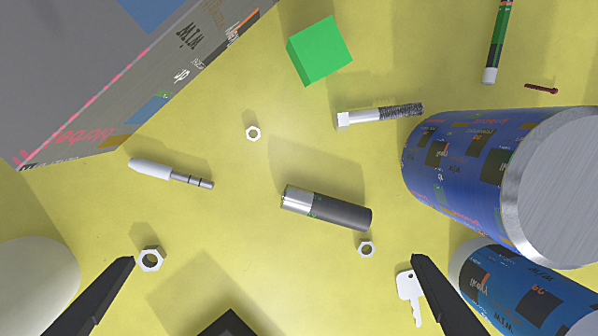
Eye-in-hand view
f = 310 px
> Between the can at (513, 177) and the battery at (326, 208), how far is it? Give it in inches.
About 4.5 inches
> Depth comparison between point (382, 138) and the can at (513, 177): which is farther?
Point (382, 138)
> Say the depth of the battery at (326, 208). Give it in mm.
About 219 millimetres
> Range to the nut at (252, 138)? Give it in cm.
About 21.9 centimetres
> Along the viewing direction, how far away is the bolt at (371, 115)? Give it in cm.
About 21.8 centimetres
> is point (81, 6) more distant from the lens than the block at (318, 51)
No
